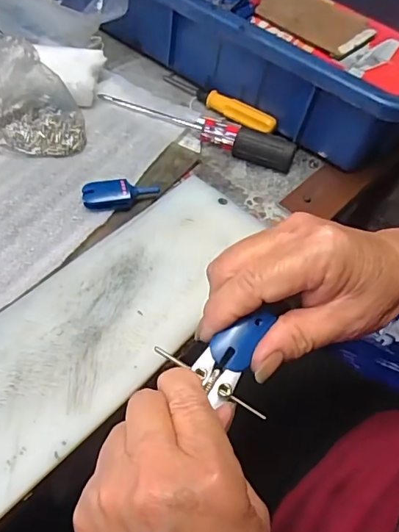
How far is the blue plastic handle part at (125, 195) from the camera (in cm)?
34.1
